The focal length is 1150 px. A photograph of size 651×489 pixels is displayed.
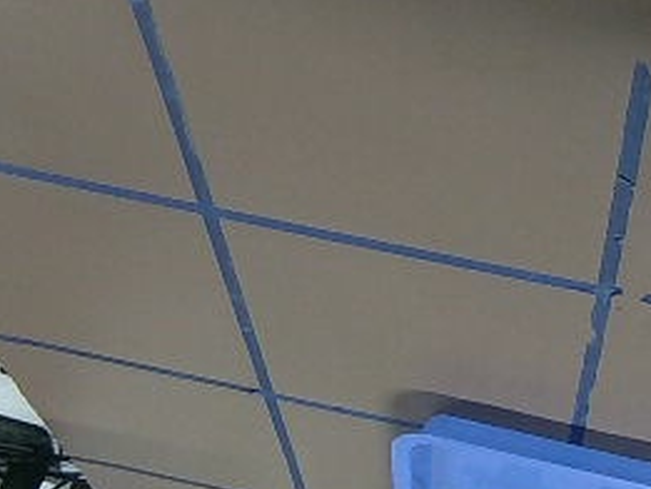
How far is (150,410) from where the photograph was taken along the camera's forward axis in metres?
1.00

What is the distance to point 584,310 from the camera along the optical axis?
0.67m

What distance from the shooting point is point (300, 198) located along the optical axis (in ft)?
2.19

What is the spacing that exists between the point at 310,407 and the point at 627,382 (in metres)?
0.27

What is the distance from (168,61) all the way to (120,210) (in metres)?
0.16

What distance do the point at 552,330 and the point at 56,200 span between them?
1.033 ft

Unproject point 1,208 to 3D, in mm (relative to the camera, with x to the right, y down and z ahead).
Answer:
(-202, -21, 781)

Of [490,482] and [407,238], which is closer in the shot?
[407,238]

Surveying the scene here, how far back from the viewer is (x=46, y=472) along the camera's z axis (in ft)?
4.46

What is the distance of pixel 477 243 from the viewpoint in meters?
0.65

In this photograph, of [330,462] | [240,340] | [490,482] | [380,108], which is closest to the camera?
[380,108]

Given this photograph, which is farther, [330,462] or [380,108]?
[330,462]

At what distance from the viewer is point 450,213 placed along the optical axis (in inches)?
25.00

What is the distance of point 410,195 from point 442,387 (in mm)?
222

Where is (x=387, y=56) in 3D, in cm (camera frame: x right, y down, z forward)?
(3.0, -8.7, 54.9)

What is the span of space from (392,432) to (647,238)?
35.8 centimetres

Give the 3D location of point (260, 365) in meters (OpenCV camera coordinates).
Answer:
(-0.047, 0.089, 0.866)

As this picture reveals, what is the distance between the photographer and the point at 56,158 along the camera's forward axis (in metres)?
0.71

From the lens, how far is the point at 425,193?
24.69 inches

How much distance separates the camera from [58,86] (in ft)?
2.14

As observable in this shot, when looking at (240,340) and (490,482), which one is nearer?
(240,340)

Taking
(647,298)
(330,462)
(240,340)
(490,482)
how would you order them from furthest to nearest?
(330,462)
(490,482)
(240,340)
(647,298)

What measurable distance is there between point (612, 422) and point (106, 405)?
452 mm
